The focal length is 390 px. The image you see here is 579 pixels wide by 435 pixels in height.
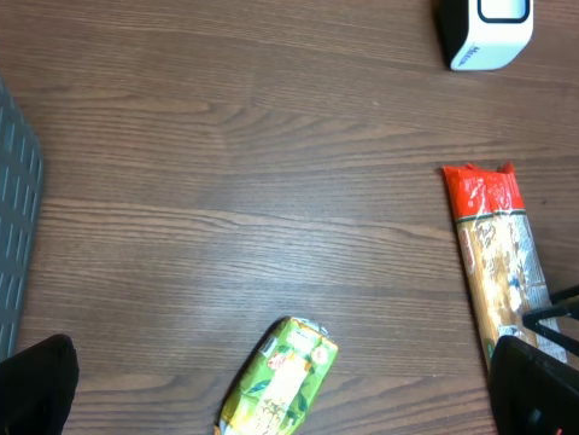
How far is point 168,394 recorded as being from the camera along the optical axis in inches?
14.11

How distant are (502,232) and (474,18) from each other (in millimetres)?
246

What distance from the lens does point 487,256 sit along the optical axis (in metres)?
0.432

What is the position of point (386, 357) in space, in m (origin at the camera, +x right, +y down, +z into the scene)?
(0.100, 0.145, 0.409)

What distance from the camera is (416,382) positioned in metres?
0.410

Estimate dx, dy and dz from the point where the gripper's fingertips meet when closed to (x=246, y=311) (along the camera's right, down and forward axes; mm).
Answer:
(-39, 59, 294)

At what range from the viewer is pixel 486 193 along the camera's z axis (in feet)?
1.458

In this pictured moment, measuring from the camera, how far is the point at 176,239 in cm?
39.0

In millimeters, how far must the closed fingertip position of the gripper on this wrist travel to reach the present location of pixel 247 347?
304

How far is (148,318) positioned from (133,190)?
0.128 metres

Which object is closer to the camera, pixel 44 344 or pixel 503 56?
pixel 44 344

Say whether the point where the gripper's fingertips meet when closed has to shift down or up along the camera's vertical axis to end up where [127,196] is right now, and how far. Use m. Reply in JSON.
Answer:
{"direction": "up", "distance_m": 0.055}

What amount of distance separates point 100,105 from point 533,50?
0.570 meters

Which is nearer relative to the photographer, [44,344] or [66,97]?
[44,344]

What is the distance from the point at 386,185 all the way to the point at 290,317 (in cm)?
19.0

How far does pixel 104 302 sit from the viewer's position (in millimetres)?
364

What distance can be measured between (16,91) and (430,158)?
460 mm

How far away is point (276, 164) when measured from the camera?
431 millimetres

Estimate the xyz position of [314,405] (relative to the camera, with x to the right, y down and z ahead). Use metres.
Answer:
(0.024, 0.184, 0.383)

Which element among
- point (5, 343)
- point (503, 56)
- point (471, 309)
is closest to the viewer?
point (5, 343)

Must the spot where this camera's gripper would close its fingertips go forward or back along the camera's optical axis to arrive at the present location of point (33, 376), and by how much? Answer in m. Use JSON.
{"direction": "back", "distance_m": 0.017}

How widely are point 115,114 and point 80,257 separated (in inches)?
6.03

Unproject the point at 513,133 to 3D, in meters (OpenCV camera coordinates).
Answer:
(0.287, -0.108, 0.511)

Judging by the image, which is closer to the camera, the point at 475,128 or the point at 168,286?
the point at 168,286

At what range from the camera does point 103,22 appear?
0.427 metres

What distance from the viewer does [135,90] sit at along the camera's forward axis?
41.7cm

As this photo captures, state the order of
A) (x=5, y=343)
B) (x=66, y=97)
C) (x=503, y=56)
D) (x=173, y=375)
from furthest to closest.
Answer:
(x=503, y=56), (x=66, y=97), (x=173, y=375), (x=5, y=343)
